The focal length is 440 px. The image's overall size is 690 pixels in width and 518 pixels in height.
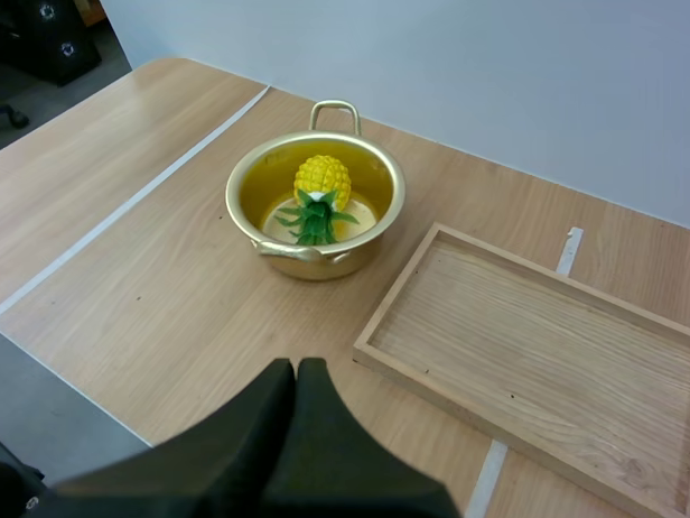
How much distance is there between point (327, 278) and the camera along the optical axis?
417 mm

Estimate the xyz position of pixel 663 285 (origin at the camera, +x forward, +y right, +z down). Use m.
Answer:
(0.413, 0.307, 0.025)

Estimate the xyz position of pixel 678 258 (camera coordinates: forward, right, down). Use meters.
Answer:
(0.432, 0.336, -0.001)

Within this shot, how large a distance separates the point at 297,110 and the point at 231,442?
0.582m

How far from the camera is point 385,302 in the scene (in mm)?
379

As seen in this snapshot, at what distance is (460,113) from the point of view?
0.505 m

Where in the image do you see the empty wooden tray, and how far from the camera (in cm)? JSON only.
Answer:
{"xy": [546, 362], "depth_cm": 35.9}

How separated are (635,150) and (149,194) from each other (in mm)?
524

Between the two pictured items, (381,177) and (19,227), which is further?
(19,227)

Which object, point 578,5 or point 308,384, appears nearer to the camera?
point 308,384

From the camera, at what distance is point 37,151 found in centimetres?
55.5

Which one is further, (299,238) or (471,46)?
(471,46)

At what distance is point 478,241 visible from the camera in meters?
0.420

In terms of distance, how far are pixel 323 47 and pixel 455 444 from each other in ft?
1.544

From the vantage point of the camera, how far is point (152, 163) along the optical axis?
53.5 centimetres

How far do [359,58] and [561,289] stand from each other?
35.1cm

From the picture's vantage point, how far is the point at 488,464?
31.9cm

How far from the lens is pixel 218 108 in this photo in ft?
1.988
